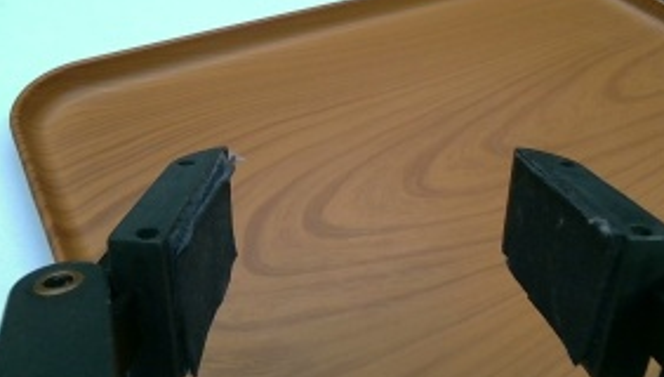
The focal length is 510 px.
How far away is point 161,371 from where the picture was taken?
0.259 feet

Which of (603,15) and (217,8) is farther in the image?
(603,15)

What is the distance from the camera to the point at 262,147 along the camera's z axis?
0.710 ft

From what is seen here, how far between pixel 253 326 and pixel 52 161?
106 millimetres

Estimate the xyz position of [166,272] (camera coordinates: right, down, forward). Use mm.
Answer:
(-24, 12, 74)

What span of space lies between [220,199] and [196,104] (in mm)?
145

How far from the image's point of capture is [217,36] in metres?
0.253

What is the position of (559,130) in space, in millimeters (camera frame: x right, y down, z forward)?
(110, -28, 245)

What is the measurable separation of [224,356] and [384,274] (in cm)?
6.1

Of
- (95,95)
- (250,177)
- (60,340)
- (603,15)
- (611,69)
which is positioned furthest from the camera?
(603,15)

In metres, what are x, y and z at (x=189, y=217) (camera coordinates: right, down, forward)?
(-0.023, 0.005, 0.082)

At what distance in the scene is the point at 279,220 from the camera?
192 mm

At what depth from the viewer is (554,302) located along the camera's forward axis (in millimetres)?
91

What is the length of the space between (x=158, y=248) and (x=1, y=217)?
0.144 meters

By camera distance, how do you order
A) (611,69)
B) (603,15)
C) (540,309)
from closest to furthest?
(540,309)
(611,69)
(603,15)

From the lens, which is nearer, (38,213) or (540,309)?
(540,309)

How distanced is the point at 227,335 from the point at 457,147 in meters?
0.130

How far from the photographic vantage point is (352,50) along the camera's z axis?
0.891ft

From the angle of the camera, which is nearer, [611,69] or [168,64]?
[168,64]

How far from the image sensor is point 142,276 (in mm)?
75

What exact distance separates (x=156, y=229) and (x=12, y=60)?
217mm

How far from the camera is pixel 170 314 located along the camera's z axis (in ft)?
0.250

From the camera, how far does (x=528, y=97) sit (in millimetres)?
260
